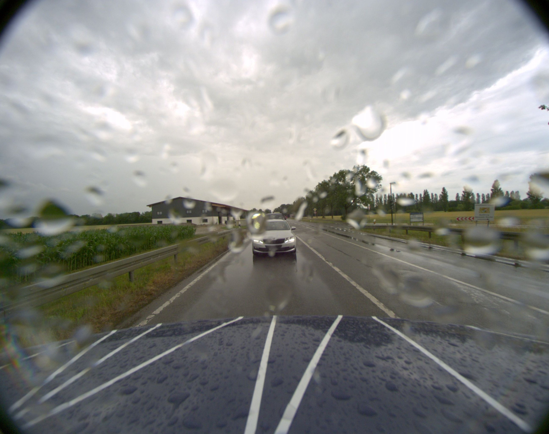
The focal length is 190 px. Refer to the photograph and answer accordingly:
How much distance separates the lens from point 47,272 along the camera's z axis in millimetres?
8593

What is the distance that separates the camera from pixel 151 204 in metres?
69.2

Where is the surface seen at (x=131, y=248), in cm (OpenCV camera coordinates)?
(-1034, 206, 1383)

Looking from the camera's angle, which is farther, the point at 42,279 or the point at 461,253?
the point at 42,279

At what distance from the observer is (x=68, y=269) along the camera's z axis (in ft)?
32.0

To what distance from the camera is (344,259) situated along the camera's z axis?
7.10 m

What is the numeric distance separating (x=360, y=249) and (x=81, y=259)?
47.6 ft

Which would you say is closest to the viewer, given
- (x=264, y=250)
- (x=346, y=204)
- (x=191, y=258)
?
(x=264, y=250)

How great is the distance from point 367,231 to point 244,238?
10.9 m

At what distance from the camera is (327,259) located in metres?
7.23

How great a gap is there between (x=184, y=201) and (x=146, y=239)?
197 ft

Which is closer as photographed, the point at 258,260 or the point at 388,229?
the point at 258,260

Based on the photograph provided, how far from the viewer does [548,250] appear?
729 cm

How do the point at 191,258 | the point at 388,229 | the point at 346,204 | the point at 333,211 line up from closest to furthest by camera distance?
the point at 191,258 → the point at 388,229 → the point at 346,204 → the point at 333,211

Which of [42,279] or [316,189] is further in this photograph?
[316,189]

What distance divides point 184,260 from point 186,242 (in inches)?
493

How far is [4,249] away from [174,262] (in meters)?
8.67

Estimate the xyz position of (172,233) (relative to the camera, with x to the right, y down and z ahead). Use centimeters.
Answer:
(-1011, 140, 1899)

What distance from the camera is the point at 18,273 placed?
7.85 m

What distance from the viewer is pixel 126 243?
1313 centimetres

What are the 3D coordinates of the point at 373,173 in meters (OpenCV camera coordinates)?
(21.32, -10.05, 42.02)

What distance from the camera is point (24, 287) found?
7640 millimetres

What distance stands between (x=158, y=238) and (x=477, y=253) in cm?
2008
